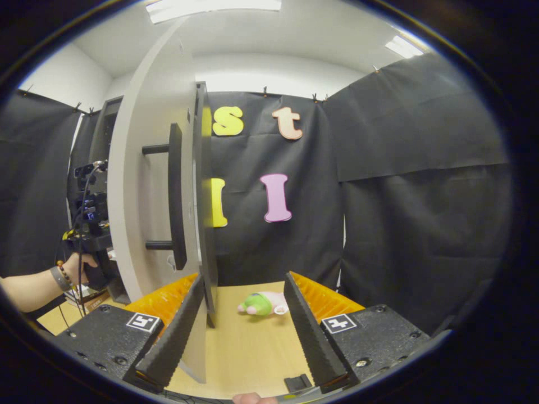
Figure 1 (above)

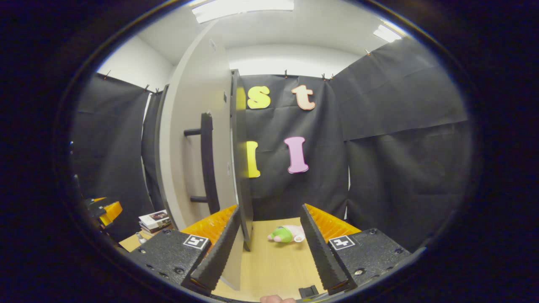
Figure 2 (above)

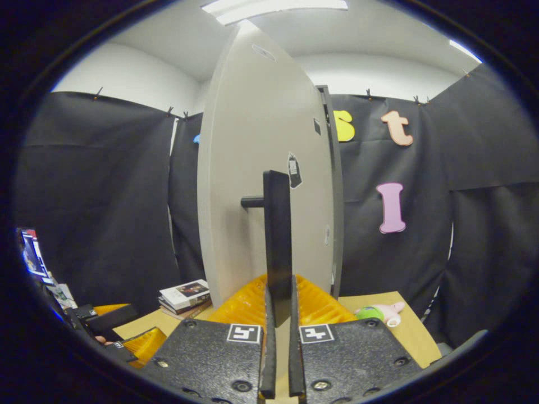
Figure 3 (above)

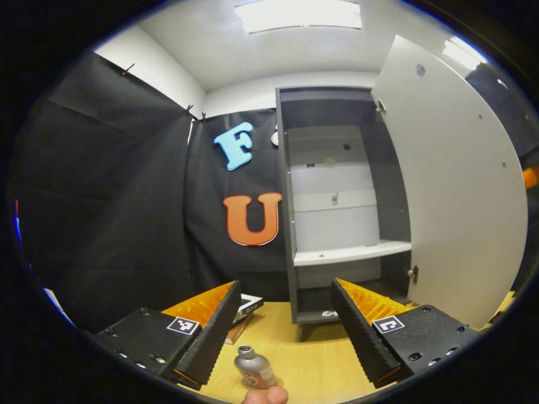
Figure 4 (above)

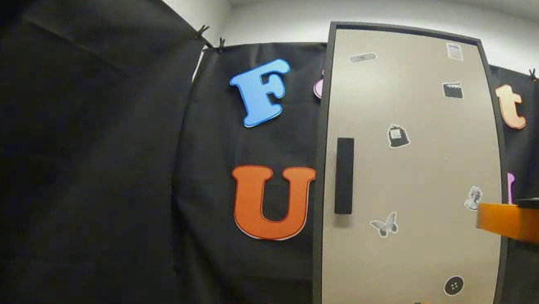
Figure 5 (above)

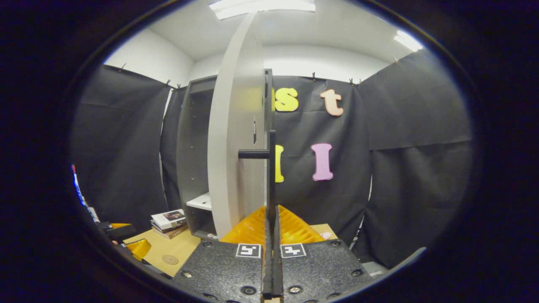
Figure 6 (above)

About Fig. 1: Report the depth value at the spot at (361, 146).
About 87.8 centimetres
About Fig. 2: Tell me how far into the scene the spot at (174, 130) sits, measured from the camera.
About 12.1 centimetres
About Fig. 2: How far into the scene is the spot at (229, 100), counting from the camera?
About 46.1 centimetres
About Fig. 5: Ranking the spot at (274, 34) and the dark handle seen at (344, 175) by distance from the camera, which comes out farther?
The spot at (274, 34)
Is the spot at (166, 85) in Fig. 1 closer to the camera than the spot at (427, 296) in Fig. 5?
Yes
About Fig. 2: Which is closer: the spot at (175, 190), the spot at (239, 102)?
The spot at (175, 190)
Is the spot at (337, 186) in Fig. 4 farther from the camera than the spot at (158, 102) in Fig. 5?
No
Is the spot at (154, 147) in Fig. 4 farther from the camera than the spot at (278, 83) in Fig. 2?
No
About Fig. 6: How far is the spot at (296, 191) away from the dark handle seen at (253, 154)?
About 85.4 centimetres
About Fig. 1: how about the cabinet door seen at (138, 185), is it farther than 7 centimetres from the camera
Yes
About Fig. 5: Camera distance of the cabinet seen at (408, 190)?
About 41.7 centimetres
